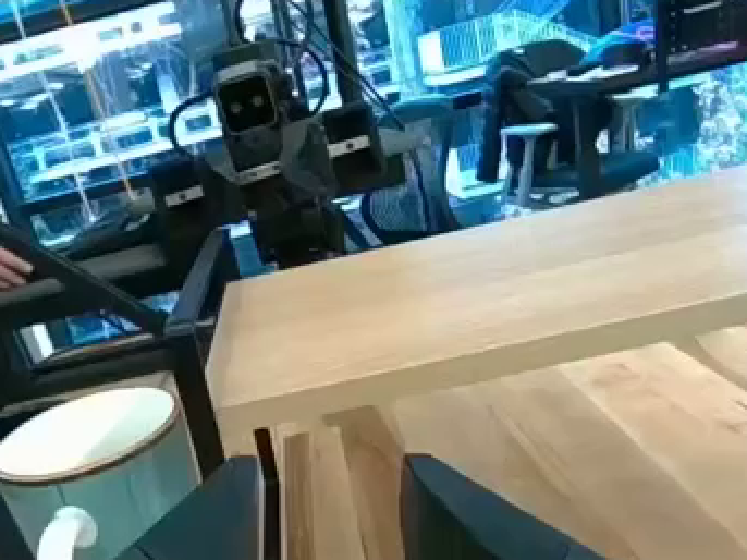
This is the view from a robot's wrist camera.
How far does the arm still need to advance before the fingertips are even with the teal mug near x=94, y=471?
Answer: 17.3 cm forward.
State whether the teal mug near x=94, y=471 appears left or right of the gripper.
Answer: Left, no doubt.
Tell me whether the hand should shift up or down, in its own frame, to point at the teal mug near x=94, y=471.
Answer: You'd move down.
